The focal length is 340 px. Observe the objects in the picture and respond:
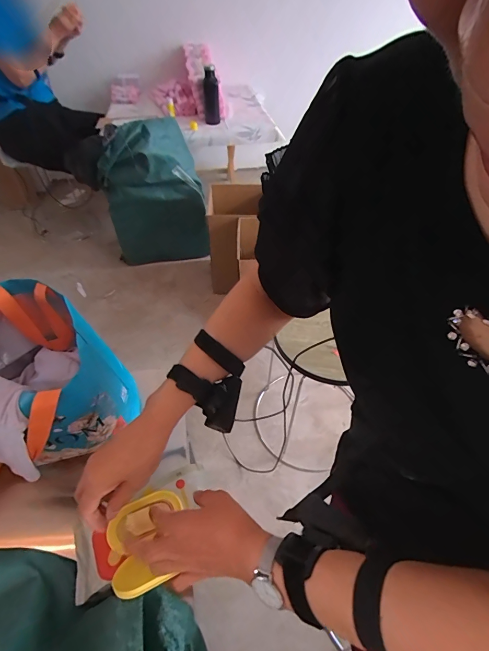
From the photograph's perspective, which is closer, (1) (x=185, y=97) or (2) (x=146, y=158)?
(2) (x=146, y=158)

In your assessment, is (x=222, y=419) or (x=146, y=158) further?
(x=146, y=158)

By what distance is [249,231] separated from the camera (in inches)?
52.83

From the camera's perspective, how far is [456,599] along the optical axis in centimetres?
21.6

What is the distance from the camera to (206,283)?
5.645 feet

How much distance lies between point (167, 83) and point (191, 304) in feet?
5.099

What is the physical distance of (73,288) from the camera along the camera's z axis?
1.676 meters

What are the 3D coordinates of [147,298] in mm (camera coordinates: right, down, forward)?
(-477, -132, 1645)

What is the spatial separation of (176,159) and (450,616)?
157.6 centimetres

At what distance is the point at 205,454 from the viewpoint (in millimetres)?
1049

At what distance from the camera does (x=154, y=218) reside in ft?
5.399

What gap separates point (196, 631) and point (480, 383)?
42.8 cm

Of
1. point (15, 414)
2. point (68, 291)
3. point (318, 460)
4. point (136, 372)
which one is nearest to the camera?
point (15, 414)

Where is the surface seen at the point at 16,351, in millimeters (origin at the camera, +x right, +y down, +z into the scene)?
(-389, 45, 573)

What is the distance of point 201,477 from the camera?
100.5 centimetres

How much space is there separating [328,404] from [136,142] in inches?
49.45

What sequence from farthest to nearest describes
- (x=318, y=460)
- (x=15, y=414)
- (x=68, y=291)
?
(x=68, y=291) > (x=318, y=460) > (x=15, y=414)

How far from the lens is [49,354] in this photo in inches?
22.54

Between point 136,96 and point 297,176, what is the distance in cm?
224.2

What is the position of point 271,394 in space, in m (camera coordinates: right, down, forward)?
(0.097, 0.242, 1.182)

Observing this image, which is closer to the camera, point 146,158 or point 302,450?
point 302,450

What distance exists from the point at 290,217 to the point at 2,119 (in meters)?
2.002

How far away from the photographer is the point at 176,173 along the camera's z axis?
145.3cm
